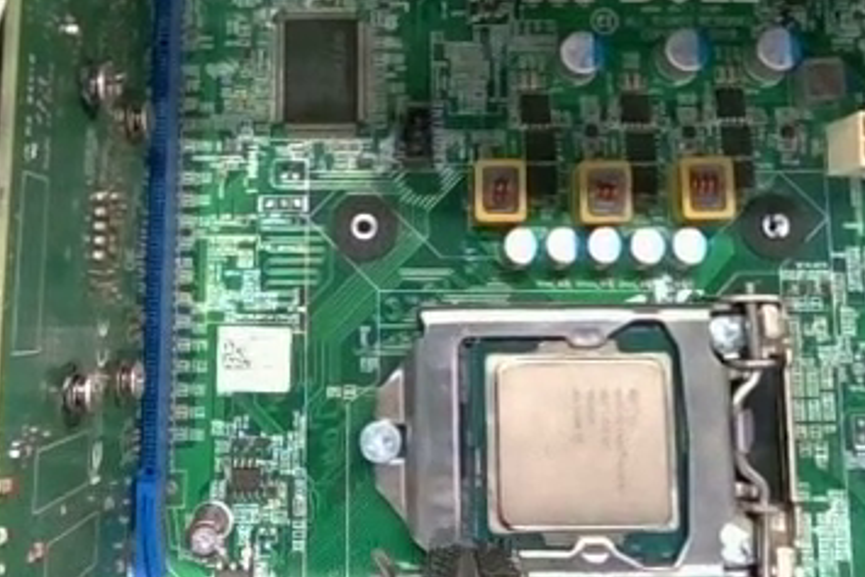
Q: Any idea how wide the cpu is (m)? Answer in a sentence.
A: The real-world width of the cpu is close to 0.032 meters.
